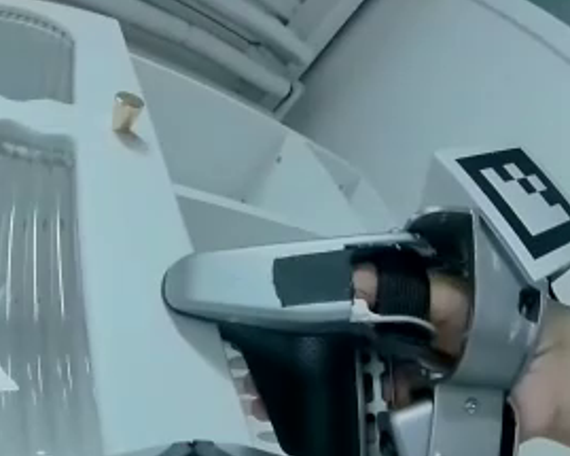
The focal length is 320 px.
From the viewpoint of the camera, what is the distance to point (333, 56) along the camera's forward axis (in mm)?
1450

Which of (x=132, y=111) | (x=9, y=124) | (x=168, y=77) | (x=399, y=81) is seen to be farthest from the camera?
(x=399, y=81)

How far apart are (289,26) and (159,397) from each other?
1697 millimetres

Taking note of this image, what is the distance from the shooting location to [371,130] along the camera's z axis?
1279 millimetres

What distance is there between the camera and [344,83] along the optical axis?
4.571 ft

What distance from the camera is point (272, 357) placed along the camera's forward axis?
142 millimetres

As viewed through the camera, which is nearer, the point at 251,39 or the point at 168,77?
the point at 168,77

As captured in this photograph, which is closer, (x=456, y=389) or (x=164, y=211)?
(x=456, y=389)

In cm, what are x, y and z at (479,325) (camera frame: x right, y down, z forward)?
(6.9, 3.0, 10.6)

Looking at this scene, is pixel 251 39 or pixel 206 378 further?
pixel 251 39

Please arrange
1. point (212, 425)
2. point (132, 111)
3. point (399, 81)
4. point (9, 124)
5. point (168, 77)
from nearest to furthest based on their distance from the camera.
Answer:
point (212, 425) → point (9, 124) → point (132, 111) → point (168, 77) → point (399, 81)

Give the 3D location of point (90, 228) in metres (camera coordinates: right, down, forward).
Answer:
(-0.088, -0.003, 0.129)

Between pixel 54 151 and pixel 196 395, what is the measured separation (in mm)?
152

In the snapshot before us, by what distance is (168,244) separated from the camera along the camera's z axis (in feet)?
0.491

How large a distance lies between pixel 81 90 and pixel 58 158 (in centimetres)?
7.4

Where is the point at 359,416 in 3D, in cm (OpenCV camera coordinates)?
(4.0, 8.8, 14.1)

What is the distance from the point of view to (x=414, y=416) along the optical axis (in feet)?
0.371

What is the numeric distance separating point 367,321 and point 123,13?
3.530ft

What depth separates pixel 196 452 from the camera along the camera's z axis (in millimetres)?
82

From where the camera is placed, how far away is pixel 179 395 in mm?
111

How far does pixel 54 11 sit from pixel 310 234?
393 mm

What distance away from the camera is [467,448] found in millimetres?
108

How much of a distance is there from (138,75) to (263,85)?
84.7 centimetres
